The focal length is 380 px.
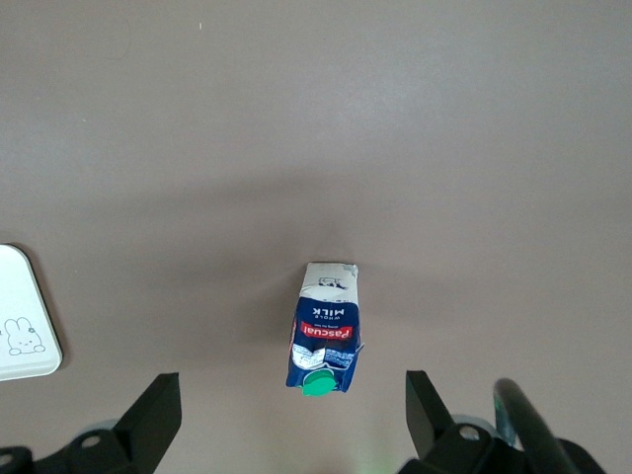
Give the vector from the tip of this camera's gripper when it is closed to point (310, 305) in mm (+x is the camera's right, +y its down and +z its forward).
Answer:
(2, 19, 285)

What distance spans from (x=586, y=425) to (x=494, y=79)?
1.892 feet

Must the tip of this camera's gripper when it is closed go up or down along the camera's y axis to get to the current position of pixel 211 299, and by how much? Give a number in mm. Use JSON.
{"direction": "down", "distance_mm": 34}

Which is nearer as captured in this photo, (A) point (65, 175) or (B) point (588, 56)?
(B) point (588, 56)

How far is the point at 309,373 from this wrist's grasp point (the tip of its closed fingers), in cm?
23.8

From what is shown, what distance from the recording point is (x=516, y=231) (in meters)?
0.55

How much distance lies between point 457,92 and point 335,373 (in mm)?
385

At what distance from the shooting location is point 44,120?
1.702 feet

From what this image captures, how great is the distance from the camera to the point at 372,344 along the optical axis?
598 millimetres

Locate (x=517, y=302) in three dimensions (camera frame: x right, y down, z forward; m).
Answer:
(0.302, 0.097, 0.574)

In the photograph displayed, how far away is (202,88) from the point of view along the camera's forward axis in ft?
1.65

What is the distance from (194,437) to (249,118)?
1.766ft

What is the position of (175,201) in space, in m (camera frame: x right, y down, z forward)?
(-0.204, -0.052, 0.545)

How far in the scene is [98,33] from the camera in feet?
1.60

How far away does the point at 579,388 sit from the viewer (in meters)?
0.61

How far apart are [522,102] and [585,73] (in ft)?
0.27

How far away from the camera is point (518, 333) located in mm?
587

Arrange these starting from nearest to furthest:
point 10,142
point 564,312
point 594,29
point 594,29, point 10,142, point 564,312

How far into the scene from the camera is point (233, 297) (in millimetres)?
582

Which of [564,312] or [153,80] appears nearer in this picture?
[153,80]

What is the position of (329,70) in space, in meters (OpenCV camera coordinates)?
(0.014, -0.218, 0.494)

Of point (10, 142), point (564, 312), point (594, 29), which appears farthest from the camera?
point (564, 312)

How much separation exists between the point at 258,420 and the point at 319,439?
11.0 centimetres

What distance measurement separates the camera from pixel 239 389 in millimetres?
625

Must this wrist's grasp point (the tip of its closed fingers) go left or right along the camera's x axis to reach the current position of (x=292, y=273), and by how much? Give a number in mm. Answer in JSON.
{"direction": "left", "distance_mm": 27}

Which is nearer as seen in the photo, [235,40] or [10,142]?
[235,40]

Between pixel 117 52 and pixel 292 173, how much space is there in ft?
0.91
